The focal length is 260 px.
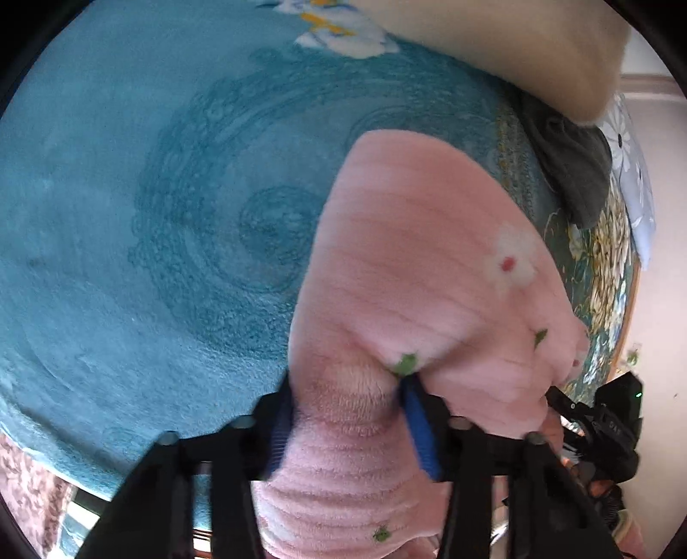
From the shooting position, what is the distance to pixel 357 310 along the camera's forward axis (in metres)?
0.107

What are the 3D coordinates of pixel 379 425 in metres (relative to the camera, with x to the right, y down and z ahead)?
(0.014, 0.054, 0.104)

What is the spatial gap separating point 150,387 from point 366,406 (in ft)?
0.444

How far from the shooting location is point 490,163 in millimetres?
181

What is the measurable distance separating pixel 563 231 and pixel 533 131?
0.130 metres

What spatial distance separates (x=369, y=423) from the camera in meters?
0.103

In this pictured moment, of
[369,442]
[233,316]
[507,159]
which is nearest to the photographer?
[369,442]

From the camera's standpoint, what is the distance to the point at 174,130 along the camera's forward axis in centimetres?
10.7

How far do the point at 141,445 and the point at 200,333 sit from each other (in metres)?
0.110

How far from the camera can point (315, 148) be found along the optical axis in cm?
14.1

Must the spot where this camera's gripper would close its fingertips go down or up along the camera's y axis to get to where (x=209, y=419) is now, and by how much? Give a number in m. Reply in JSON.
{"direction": "down", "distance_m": 0.046}

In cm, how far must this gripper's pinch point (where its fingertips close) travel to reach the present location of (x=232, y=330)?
7.0

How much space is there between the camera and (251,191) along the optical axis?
0.133 meters

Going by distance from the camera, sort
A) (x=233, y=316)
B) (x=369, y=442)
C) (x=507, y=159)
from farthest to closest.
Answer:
1. (x=507, y=159)
2. (x=233, y=316)
3. (x=369, y=442)

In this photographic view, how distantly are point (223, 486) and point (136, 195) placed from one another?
149 millimetres

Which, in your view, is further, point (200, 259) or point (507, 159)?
point (507, 159)

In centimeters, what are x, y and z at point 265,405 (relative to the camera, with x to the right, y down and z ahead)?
(-3.0, 3.9, 8.8)

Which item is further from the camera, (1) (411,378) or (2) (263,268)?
(2) (263,268)

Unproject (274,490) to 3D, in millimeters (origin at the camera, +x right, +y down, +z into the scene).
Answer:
(-35, 91, 98)

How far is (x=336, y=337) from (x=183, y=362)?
3.96 inches

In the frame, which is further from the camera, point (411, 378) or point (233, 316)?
point (233, 316)

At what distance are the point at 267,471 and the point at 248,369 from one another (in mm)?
92

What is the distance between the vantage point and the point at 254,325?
14.9 cm

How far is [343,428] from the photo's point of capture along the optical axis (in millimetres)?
101

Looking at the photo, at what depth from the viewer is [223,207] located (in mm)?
129

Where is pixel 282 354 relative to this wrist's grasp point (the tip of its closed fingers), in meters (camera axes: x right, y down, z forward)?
(-0.040, 0.000, 0.028)

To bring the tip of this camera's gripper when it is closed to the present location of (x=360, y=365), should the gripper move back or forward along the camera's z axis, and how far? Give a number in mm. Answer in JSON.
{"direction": "back", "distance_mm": 25}
